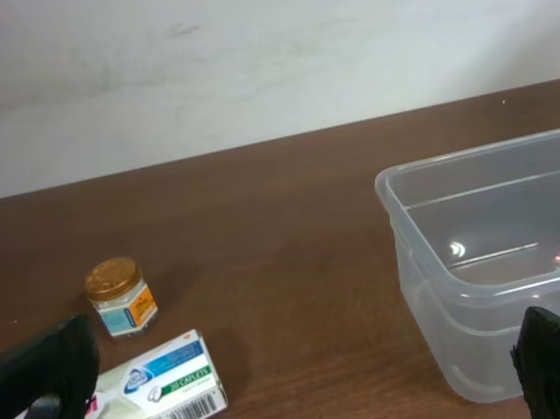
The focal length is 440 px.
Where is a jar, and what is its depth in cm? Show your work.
Location: (117, 289)
Opposite edges: (103, 263), (137, 331)
Apparent size = √((137 − 103)² + (331 − 263)²) = 76 px
Physical size ≈ 5.8 cm
Distance from the camera = focal length × physical size ÷ apparent size = 440 × 5.8 ÷ 76 = 33.6 cm
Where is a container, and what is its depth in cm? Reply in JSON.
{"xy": [516, 212], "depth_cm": 33.5}
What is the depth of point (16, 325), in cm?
36.3
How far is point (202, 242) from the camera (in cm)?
42.8
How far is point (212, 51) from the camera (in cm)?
55.4
